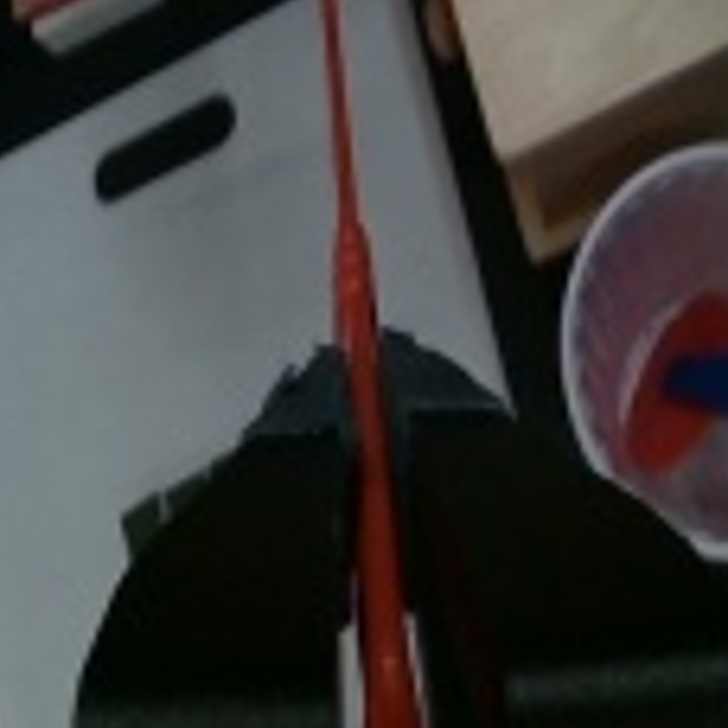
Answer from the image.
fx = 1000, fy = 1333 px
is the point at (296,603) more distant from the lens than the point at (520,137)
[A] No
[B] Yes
[A]
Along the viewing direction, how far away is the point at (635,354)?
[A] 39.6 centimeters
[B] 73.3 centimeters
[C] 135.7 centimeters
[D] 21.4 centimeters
[A]
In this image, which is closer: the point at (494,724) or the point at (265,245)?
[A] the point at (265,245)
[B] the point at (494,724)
[B]
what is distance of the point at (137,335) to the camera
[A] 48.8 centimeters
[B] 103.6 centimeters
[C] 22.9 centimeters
[A]
